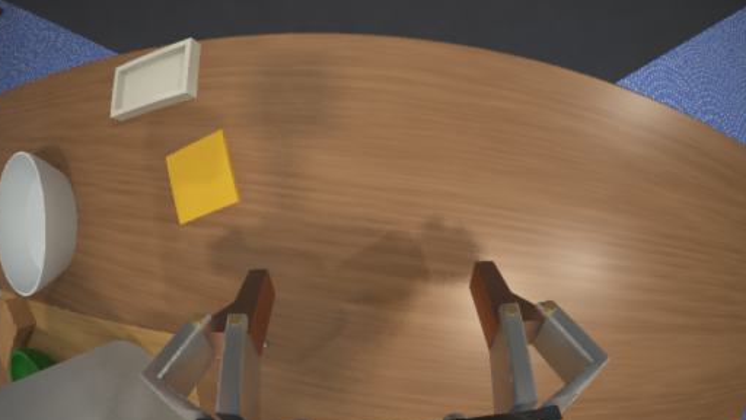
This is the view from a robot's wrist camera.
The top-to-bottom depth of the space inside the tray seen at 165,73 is 0.8 centimetres.
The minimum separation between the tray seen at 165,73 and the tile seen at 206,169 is 3.1 centimetres.
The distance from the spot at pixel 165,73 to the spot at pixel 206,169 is 8.2 centimetres.
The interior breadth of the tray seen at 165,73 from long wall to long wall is 3.2 centimetres.
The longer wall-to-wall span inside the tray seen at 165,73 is 6.5 centimetres.
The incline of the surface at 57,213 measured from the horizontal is 74 degrees.
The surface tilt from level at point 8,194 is 75 degrees.
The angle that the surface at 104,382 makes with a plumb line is 2 degrees.
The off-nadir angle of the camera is 5 degrees.
